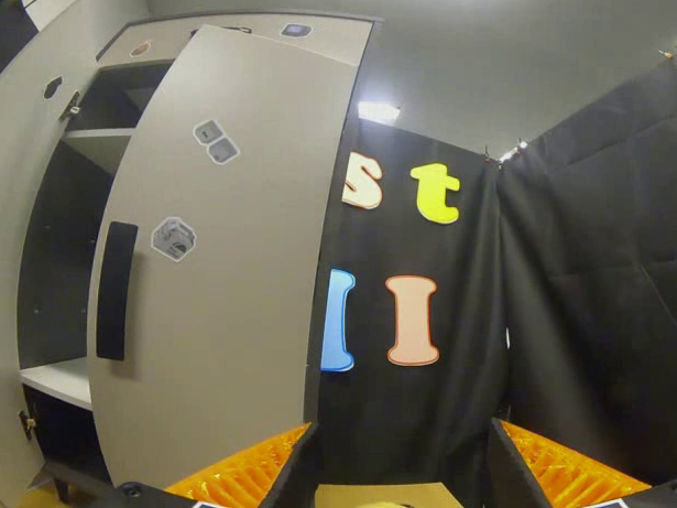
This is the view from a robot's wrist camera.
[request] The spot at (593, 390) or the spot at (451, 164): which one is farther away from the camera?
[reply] spot at (451, 164)
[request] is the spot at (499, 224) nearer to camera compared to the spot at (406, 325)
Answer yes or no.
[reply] No
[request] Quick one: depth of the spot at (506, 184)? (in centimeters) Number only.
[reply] 114.9
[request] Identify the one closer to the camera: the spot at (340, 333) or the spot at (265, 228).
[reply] spot at (265, 228)
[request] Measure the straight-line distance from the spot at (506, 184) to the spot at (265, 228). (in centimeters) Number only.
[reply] 105.6
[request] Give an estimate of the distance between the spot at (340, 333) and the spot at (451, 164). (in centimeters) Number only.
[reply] 78.6
